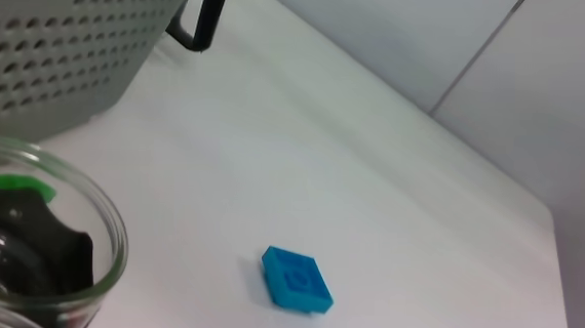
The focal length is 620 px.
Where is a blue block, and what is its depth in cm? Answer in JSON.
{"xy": [296, 280], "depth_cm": 32.5}
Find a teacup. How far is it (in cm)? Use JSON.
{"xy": [18, 247], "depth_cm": 22.8}
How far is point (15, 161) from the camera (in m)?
0.227
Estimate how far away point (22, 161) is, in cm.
22.7
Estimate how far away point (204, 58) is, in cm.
54.8
